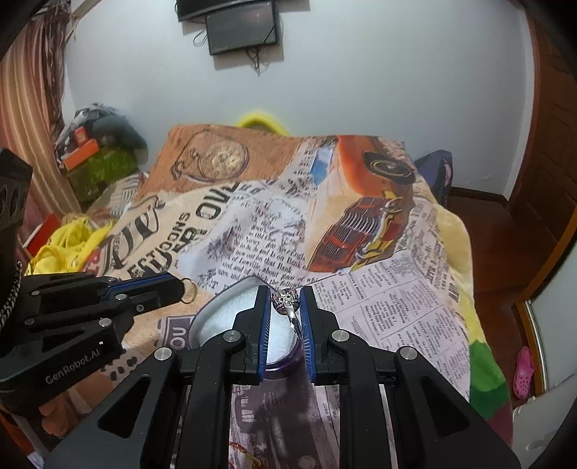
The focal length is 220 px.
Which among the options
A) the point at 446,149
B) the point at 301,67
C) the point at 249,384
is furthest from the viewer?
the point at 446,149

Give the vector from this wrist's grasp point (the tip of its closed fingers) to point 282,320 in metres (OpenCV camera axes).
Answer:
(0.000, 0.034, 0.053)

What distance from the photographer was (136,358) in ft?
0.522

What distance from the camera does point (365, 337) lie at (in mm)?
181

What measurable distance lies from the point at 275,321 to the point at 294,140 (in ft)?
2.275

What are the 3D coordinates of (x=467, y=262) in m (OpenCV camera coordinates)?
(0.351, 0.045, 0.308)

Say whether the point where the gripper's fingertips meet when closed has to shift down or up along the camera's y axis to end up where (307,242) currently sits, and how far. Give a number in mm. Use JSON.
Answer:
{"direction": "up", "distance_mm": 32}

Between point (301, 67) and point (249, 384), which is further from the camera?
point (301, 67)

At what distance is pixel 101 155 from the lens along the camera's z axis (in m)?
1.060

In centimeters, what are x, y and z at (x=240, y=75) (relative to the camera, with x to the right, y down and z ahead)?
(-23.6, -93.5, 101.3)

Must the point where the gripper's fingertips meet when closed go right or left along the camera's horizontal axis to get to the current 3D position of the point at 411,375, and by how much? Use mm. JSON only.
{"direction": "right", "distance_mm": 41}

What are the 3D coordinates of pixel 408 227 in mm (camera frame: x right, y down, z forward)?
(192, -17, 299)

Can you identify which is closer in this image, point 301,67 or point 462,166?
point 301,67

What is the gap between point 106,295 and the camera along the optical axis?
0.104 m

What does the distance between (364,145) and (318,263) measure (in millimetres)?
460

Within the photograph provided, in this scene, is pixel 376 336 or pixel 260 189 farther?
pixel 260 189

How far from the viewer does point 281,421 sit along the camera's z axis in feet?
0.422

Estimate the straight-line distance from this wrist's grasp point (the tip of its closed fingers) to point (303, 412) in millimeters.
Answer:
100

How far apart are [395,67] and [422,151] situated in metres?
0.569

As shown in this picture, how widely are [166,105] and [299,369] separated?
160.1 centimetres

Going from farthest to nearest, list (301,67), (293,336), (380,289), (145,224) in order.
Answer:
(301,67), (145,224), (380,289), (293,336)

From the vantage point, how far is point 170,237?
0.305 m

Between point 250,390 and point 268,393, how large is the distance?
0.016m

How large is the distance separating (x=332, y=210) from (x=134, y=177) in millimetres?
977

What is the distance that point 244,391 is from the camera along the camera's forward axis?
0.506 feet

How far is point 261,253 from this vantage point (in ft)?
0.881

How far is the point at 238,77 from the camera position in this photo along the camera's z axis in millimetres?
1019
